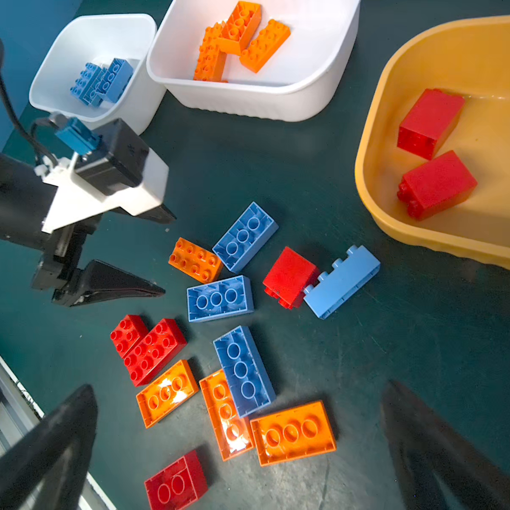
Of the small red plastic brick at (177,485) and the red lego at (430,121), the manipulator's fingertips sit nearer to the small red plastic brick.
Relative to my fingers, the blue lego at (353,271) is on my right.
